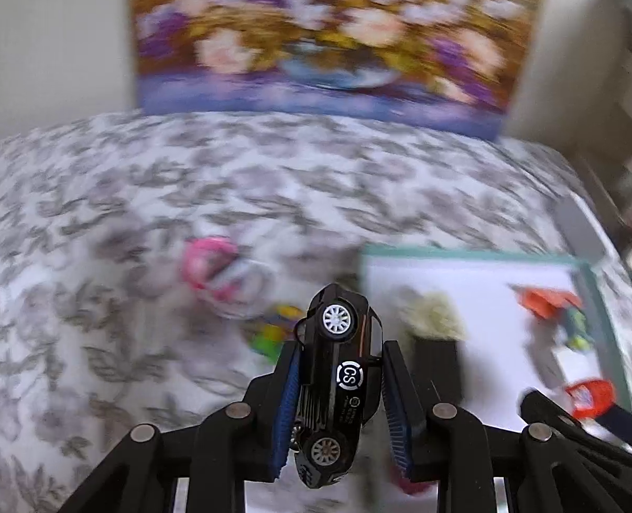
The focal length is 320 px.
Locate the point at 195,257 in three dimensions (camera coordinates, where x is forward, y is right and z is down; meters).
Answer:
(0.289, -0.114, 0.000)

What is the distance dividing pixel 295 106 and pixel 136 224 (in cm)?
28.0

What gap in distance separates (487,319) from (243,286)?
0.760 ft

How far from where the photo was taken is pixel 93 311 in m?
0.254

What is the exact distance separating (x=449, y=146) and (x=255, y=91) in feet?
0.975

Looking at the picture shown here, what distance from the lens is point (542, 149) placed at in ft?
1.561

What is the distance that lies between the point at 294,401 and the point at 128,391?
20.2 centimetres

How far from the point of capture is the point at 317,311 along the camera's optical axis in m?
0.112

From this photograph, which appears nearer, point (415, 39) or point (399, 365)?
point (399, 365)

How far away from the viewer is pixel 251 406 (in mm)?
79

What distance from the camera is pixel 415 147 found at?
41.8cm

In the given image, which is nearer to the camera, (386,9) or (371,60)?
(386,9)

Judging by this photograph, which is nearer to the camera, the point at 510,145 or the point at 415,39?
the point at 415,39

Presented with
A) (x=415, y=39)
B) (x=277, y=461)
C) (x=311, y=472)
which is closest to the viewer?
(x=277, y=461)

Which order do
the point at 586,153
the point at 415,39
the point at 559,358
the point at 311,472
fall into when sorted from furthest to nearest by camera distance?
the point at 586,153, the point at 415,39, the point at 559,358, the point at 311,472

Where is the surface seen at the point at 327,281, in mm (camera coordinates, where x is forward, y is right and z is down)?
(291, 10, 23)

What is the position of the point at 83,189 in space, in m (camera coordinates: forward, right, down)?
(0.343, -0.313, -0.091)

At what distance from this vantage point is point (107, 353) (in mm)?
234

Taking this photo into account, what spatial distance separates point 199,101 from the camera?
16.93 inches

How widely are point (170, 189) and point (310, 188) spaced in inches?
6.39

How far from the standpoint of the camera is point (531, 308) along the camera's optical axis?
279 mm

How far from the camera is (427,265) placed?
297 millimetres

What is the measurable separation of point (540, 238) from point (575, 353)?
17.2 centimetres
